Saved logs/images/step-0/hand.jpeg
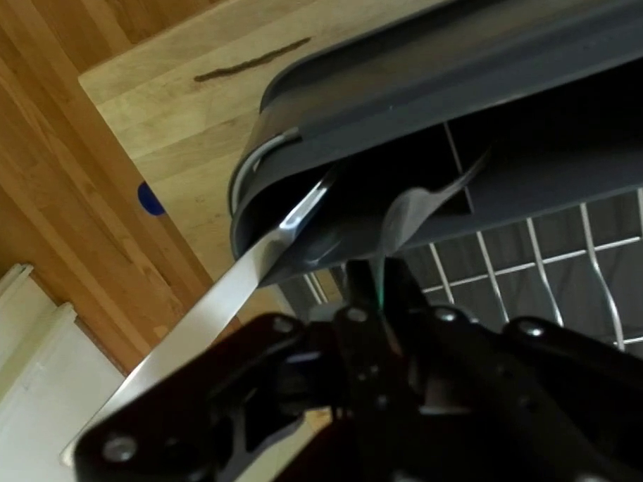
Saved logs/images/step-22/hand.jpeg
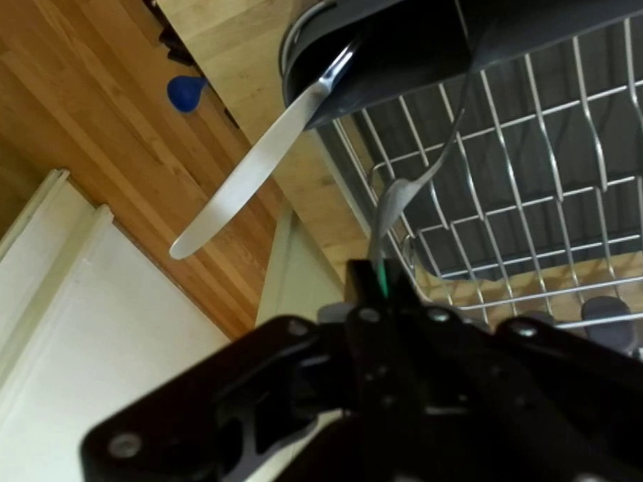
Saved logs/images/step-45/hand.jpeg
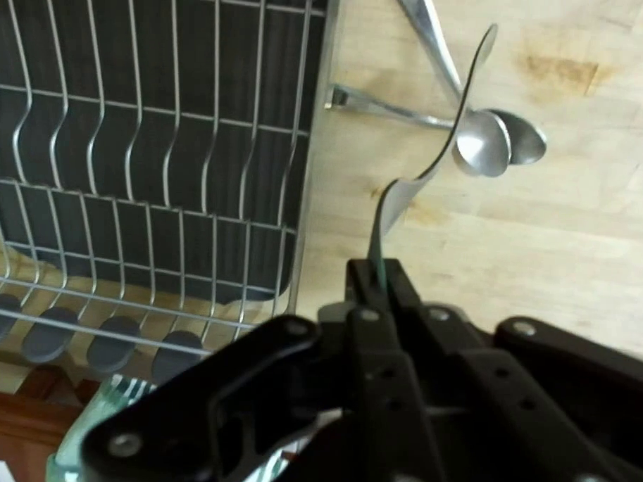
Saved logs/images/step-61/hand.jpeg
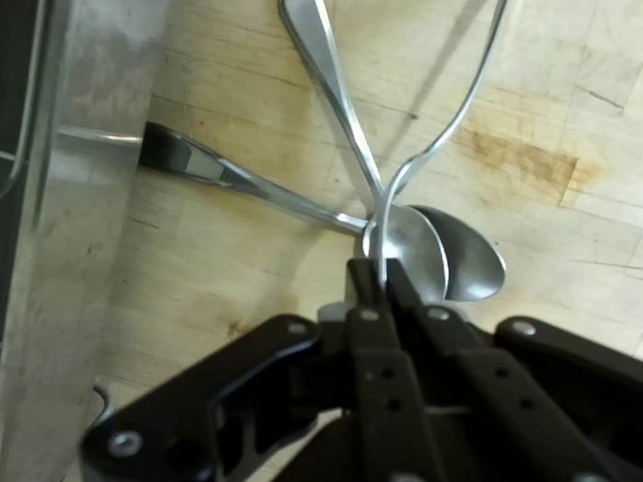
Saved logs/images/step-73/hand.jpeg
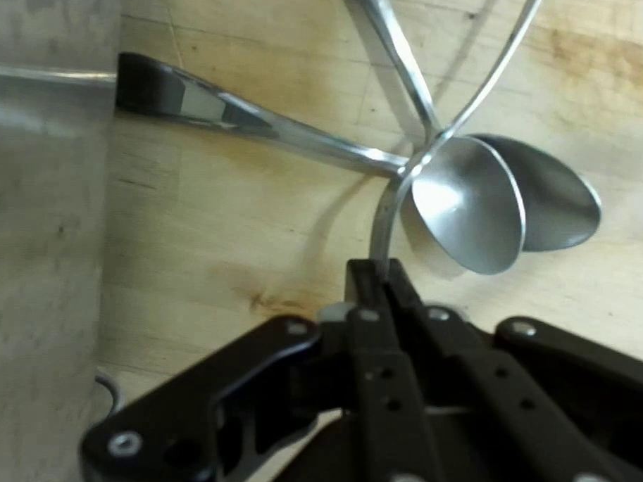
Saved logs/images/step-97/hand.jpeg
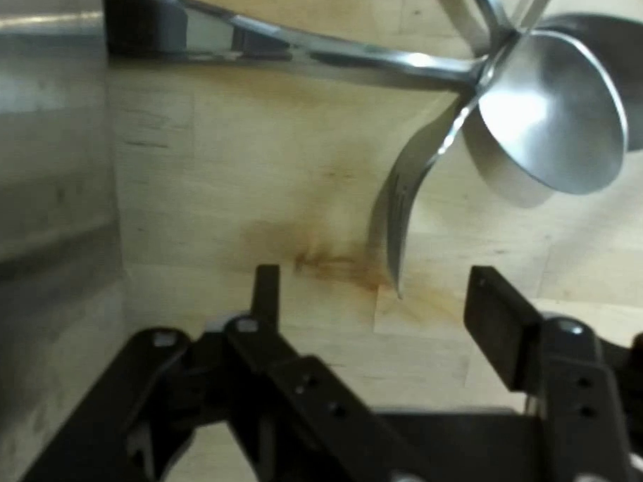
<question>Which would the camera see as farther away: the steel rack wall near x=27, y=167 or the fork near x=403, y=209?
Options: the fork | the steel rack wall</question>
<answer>the fork</answer>
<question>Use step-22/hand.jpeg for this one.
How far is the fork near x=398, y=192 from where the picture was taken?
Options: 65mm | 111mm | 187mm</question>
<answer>187mm</answer>
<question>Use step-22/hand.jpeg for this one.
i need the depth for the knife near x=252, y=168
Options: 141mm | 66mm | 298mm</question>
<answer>298mm</answer>
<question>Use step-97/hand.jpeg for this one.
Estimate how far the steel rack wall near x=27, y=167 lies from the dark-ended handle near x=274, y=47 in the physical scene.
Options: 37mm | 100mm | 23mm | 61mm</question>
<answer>100mm</answer>
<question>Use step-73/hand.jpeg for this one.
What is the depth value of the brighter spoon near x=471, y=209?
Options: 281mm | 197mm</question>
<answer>197mm</answer>
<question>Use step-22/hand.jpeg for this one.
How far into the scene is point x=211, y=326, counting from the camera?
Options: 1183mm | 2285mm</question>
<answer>2285mm</answer>
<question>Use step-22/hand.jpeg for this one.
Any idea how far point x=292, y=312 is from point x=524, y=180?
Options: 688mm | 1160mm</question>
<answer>688mm</answer>
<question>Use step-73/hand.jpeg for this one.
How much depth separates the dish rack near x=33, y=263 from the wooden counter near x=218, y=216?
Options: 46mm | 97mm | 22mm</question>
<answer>97mm</answer>
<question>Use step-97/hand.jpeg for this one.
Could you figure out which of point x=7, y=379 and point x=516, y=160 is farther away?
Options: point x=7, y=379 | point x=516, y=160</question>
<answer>point x=516, y=160</answer>
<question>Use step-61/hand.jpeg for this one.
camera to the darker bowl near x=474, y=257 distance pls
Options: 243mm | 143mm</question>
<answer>243mm</answer>
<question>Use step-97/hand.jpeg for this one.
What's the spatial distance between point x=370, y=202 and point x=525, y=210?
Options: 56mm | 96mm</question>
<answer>56mm</answer>
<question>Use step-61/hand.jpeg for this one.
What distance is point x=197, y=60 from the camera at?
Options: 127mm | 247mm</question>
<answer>247mm</answer>
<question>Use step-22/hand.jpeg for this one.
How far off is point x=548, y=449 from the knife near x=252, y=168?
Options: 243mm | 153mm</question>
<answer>243mm</answer>
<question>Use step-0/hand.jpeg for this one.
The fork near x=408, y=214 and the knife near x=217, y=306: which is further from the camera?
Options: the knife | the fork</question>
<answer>the knife</answer>
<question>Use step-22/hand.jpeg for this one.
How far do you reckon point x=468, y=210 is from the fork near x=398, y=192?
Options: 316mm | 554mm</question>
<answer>316mm</answer>
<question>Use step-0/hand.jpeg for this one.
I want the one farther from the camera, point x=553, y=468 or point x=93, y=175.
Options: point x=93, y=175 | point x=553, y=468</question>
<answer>point x=93, y=175</answer>
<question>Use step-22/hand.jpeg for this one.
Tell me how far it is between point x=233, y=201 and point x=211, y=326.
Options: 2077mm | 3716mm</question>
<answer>2077mm</answer>
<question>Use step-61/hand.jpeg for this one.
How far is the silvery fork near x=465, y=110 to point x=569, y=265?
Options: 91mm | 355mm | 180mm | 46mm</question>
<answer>91mm</answer>
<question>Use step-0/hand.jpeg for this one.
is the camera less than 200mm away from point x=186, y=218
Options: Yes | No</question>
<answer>No</answer>
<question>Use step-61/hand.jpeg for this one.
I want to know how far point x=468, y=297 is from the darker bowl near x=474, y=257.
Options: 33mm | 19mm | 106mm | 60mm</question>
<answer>19mm</answer>
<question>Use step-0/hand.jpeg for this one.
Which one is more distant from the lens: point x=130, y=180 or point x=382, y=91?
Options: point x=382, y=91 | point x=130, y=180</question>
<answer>point x=130, y=180</answer>
